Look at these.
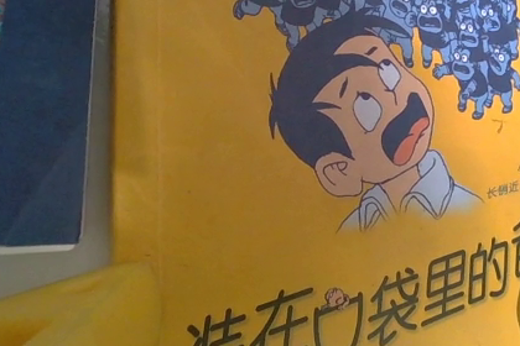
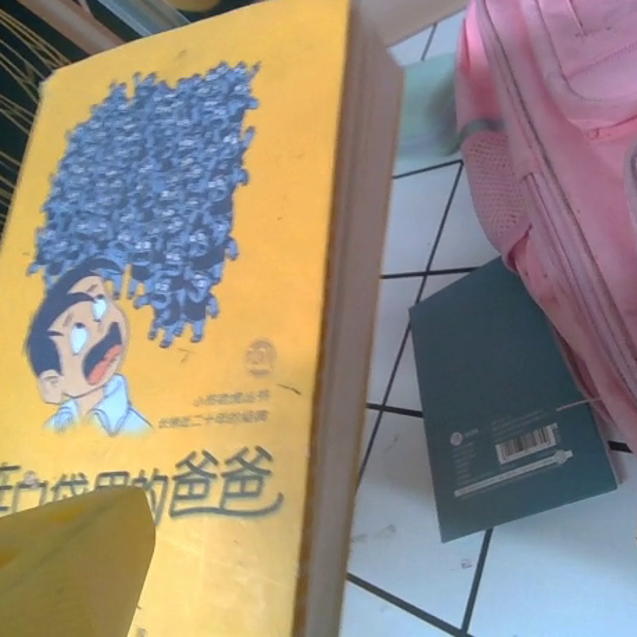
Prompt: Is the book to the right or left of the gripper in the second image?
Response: Left

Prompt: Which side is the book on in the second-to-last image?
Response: Right

